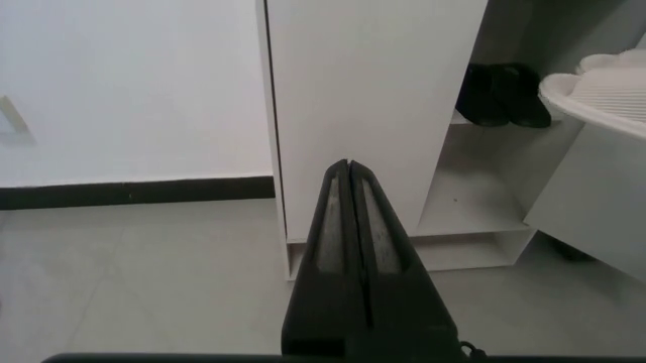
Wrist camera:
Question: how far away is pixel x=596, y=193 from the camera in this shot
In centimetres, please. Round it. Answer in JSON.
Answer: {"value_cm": 61}

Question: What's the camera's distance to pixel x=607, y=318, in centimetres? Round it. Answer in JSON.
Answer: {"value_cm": 75}

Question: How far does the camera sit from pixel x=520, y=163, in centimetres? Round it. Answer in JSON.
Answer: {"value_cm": 77}

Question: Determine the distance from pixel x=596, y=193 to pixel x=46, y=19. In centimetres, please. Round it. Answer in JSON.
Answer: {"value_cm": 110}

